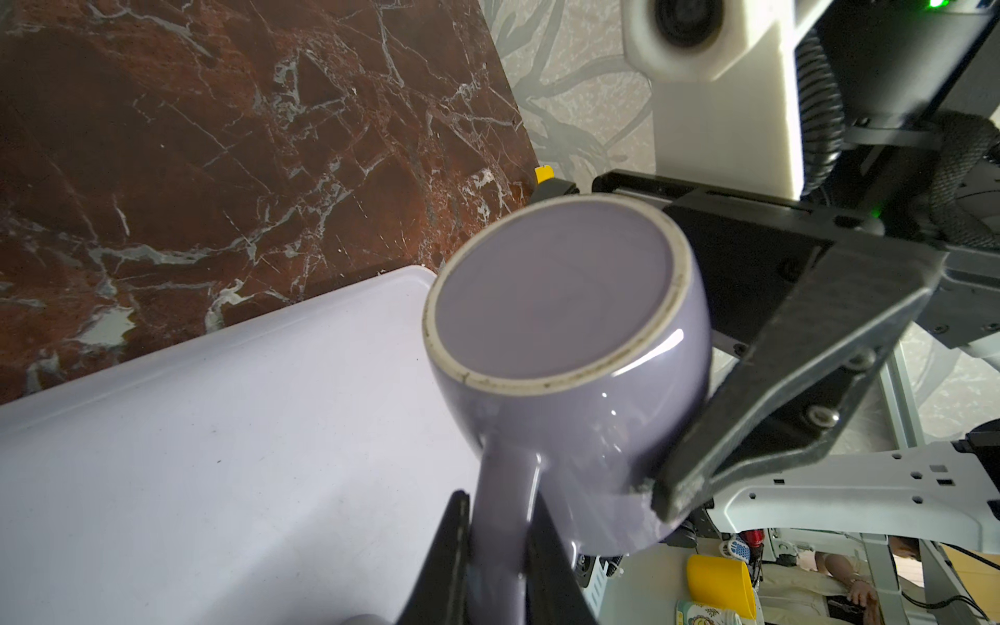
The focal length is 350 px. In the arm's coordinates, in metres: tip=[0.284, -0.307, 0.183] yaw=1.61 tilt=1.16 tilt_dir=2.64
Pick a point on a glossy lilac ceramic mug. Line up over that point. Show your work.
Glossy lilac ceramic mug: at (557, 391)
Going straight down, the gripper lands at: (495, 514)
Error right in the picture: about -0.019 m, ignoring height (the point only appears right of the landing spot because of the viewpoint)
Error up in the picture: about 0.023 m
Picture right, in the arm's axes = (cos(yaw), sin(yaw)) = (cos(1.61), sin(1.61)) = (-0.039, 0.999)
Picture up, in the arm's axes = (-sin(yaw), cos(yaw)) = (-0.999, -0.039)
Move = error right * picture right + error up * picture up = -0.019 * (-0.039, 0.999) + 0.023 * (-0.999, -0.039) = (-0.022, -0.020) m
Target = tip + move = (0.284, -0.307) + (-0.022, -0.020) = (0.262, -0.327) m
Distance to move = sqrt((-0.022)^2 + (-0.020)^2) = 0.030 m
Lined up to begin with (within 0.02 m)? 0.030 >= 0.02, so no
